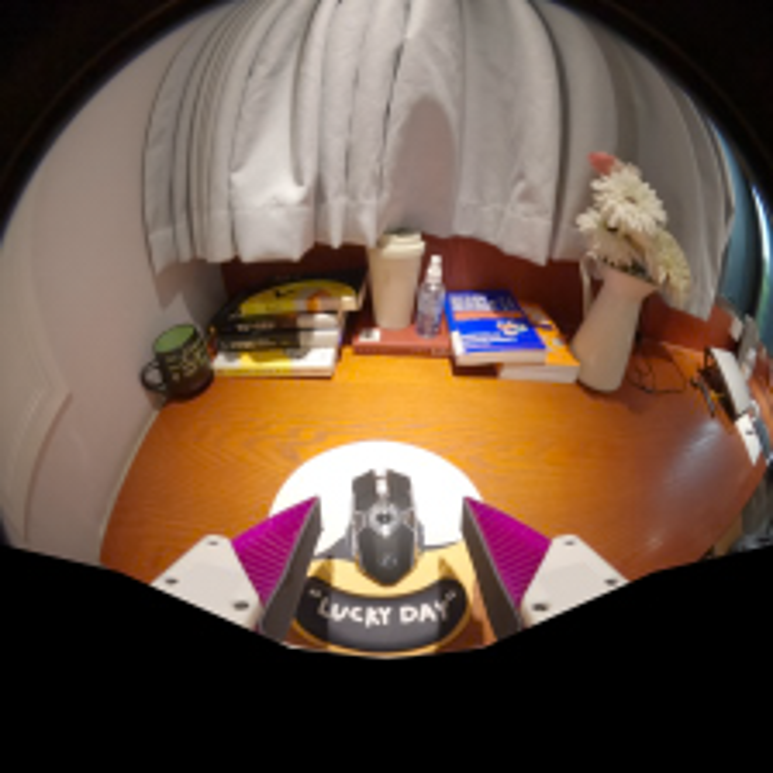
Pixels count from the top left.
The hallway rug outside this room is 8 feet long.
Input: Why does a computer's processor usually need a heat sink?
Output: A heat sink draws heat away from the processor so it doesn't overheat.
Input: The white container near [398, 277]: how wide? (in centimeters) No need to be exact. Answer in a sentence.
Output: I'd put it at 7 centimetres.
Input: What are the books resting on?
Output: They are on a brown desk with a wood-grain surface.
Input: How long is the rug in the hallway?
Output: The hallway rug is 8 feet long.
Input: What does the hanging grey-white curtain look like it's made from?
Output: It seems to be made of fabric.
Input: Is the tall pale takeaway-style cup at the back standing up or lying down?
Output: standing upright
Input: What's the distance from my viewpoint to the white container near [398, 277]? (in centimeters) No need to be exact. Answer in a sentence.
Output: It's 45 centimetres away.
